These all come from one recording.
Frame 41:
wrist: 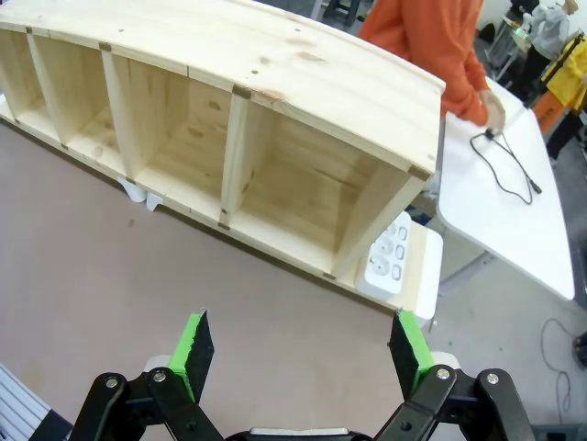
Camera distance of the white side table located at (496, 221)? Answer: 839 mm.
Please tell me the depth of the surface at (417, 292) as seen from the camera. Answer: 572 mm.
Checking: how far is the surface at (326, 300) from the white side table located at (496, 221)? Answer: 607 mm.
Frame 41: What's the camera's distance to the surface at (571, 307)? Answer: 1959 mm.
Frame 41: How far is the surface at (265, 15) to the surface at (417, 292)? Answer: 518 mm.
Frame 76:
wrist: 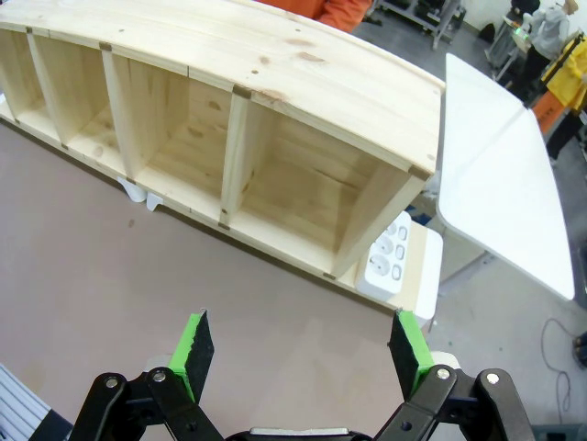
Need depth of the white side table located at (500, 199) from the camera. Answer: 898 mm.
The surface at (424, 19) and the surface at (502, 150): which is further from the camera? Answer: The surface at (424, 19).
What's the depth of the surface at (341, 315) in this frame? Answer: 572 mm.
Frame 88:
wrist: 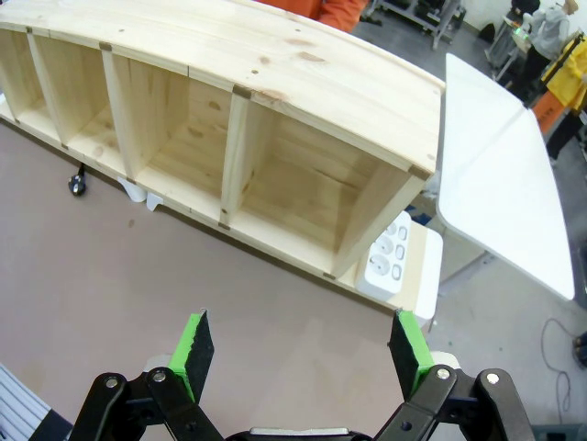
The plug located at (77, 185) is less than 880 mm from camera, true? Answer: Yep.
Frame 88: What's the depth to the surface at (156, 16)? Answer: 341 mm.
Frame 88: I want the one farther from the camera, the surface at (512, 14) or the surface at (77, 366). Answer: The surface at (512, 14).
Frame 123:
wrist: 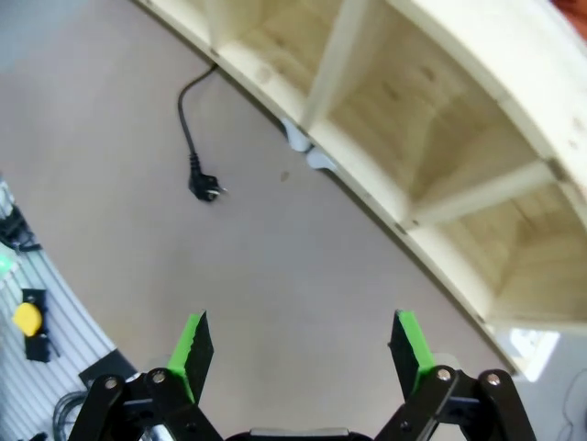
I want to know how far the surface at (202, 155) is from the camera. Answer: 477 mm.
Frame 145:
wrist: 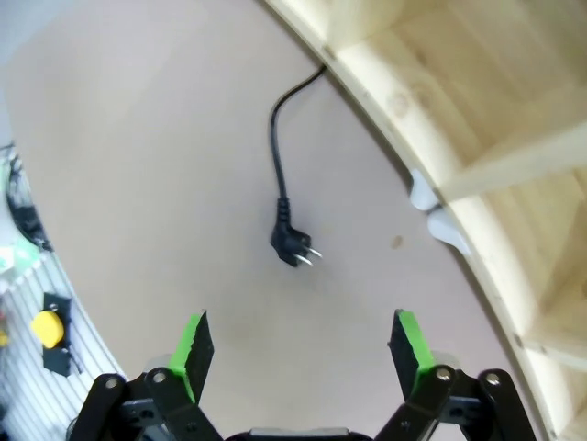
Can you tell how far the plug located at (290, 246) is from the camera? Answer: 329 mm.
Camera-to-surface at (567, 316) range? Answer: 254 mm.
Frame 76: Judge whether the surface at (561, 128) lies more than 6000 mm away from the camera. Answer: Nope.
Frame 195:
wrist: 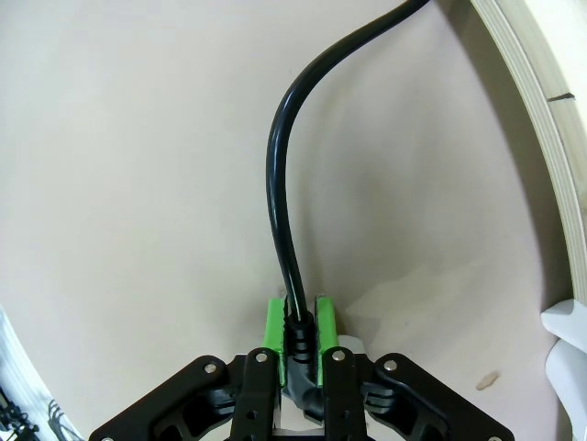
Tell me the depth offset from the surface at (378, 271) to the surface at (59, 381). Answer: 64 mm.
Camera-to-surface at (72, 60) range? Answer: 162 mm.
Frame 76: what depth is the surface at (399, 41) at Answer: 3479 mm.
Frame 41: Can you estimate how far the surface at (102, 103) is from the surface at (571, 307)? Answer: 3115 mm.
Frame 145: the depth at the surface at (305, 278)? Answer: 355 mm.
